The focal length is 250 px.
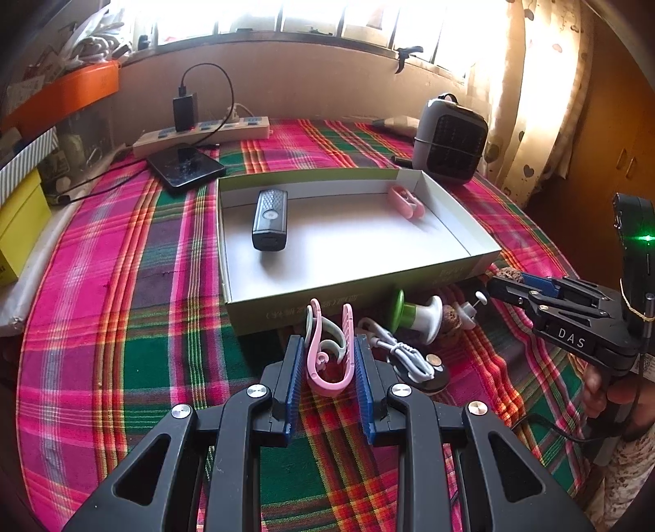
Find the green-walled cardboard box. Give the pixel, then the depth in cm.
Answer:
(356,291), 15.8 cm

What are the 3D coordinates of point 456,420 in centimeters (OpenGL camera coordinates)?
(4.1, -4.5, -6.3)

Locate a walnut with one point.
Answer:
[510,275]

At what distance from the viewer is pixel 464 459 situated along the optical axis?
51mm

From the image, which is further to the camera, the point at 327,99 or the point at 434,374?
the point at 327,99

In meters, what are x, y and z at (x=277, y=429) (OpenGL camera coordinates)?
(-0.015, -0.045, -0.064)

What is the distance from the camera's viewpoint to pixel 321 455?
113 mm

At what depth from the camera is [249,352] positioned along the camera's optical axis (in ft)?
0.484

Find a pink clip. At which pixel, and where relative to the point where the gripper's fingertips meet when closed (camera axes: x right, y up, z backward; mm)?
(330, 360), offset (1, -5, 13)

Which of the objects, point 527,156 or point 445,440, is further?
point 527,156

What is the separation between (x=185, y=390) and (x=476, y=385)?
7.68 inches

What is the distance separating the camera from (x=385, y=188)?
28.7 centimetres

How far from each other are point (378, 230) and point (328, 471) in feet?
0.687

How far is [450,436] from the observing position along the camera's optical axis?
61mm

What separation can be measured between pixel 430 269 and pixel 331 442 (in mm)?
133

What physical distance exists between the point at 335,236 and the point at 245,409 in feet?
0.592

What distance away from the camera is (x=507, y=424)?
4.96 inches

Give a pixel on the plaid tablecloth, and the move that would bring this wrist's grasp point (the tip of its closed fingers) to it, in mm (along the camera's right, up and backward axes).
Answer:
[123, 307], offset (-157, 12, -16)

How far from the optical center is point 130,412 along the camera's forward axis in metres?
0.103

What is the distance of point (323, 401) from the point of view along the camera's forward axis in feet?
0.440

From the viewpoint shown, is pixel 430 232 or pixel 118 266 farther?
pixel 430 232
